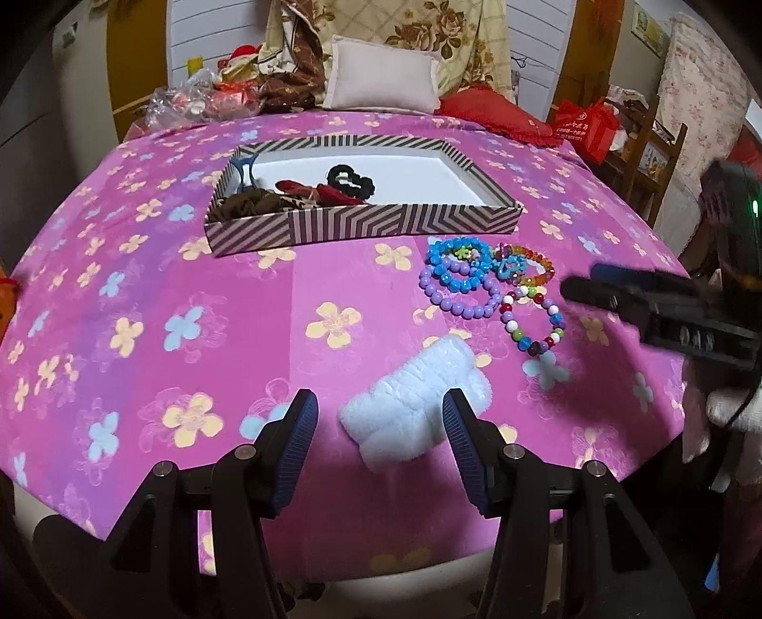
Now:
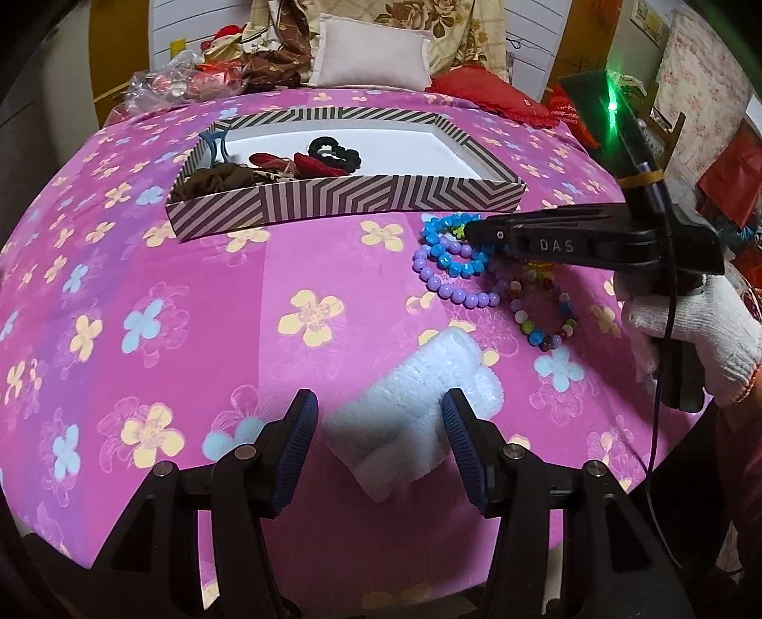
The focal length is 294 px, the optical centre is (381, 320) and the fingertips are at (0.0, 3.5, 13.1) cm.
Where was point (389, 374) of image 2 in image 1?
[395, 371]
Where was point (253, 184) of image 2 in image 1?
[281, 210]
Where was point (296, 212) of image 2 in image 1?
[319, 235]
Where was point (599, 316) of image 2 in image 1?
[587, 326]
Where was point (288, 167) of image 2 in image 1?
[311, 195]
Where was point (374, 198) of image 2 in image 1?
[386, 224]
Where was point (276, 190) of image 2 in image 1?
[302, 216]
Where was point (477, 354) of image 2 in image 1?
[472, 357]
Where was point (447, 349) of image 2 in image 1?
[447, 351]
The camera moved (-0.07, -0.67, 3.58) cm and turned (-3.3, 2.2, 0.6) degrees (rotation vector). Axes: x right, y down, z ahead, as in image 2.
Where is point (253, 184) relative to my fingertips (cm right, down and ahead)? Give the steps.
Match in image 1: (281, 210)
Lens distortion: too large to triangulate
Depth: about 21.3 cm
Right of the camera: about -10.9 cm
Down from the camera: about -11.5 cm
Offset = (right, down, depth) - fingertips = (-10.9, -11.5, 21.3) - (0.0, 3.5, 13.1) = (-10.9, -15.0, 8.2) cm
Would closing now pinch that exact spot? no
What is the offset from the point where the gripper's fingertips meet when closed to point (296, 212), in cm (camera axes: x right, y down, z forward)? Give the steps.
Match in image 1: (319, 235)
Lens distortion: small
Without the rotation = (319, 235) rotated by (3.3, -2.2, -0.6) degrees = (305, 216)
Shift in x = 305 - 296 = 9 px, too small to triangulate
Depth: about 21.2 cm
Right of the camera: about -6.7 cm
Down from the camera: about -8.4 cm
Offset = (right, down, depth) - fingertips = (-6.7, -8.4, 21.2) - (0.0, 3.5, 13.1) = (-6.7, -11.9, 8.1) cm
Would closing now pinch that exact spot? no
